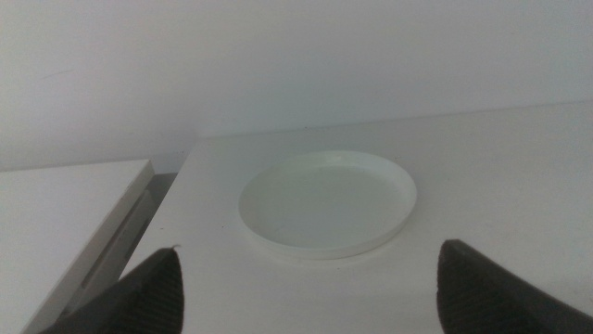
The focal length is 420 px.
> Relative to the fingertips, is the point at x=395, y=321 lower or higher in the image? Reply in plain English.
The point at x=395, y=321 is lower in the image.
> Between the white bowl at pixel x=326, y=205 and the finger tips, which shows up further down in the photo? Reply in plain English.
The finger tips are further down in the photo.
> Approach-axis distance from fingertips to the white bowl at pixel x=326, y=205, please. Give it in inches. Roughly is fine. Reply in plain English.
12 inches forward.
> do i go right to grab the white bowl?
yes
